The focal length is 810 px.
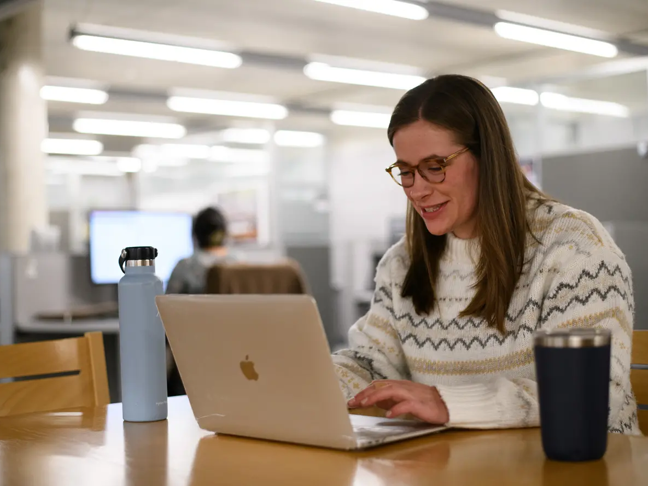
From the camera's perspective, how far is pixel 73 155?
1349 cm

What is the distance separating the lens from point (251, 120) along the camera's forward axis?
38.4ft

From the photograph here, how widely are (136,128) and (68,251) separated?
7816 mm

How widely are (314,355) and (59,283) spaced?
3358 millimetres

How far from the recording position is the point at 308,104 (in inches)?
407

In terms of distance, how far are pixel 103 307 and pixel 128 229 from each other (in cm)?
43

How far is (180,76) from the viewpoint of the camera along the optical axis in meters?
9.17

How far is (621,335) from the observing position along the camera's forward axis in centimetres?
106

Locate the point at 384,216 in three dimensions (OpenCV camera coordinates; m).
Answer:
(0.95, -0.42, 12.75)

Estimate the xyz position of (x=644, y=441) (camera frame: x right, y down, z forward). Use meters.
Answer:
(0.33, 0.20, 0.84)

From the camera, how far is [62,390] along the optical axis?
137 centimetres

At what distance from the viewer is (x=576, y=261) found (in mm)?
1140

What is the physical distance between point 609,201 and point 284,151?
29.8ft

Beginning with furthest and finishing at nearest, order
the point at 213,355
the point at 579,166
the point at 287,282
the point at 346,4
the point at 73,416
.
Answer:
the point at 346,4 > the point at 579,166 > the point at 287,282 > the point at 73,416 > the point at 213,355

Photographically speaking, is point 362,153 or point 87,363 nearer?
point 87,363

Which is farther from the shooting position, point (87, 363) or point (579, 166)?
point (579, 166)

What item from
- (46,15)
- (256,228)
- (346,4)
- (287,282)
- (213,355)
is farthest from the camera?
(256,228)

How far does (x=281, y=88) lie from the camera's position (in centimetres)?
1005

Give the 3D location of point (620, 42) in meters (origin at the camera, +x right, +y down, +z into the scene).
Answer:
(2.73, -1.85, 7.49)

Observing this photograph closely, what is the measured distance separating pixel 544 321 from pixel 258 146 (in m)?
12.1

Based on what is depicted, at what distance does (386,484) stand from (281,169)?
12.8 metres

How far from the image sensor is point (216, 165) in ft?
44.3
